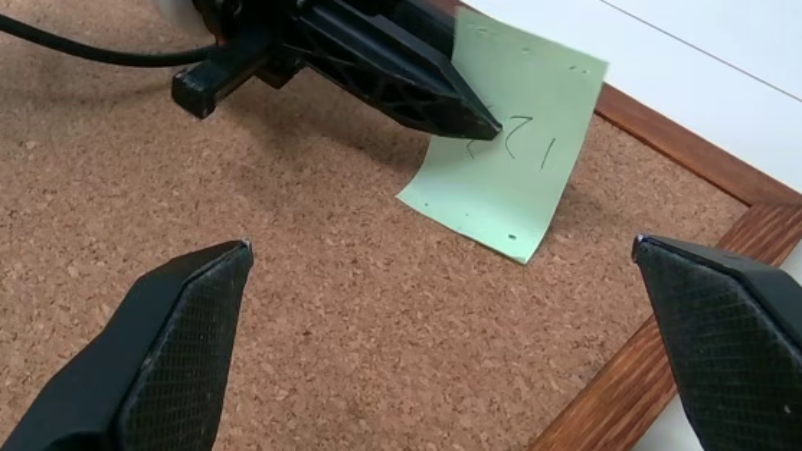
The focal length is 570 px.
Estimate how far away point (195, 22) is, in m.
0.19
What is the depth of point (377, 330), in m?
0.17
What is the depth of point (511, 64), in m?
0.17
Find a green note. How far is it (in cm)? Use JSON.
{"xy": [496, 190], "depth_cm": 19.5}
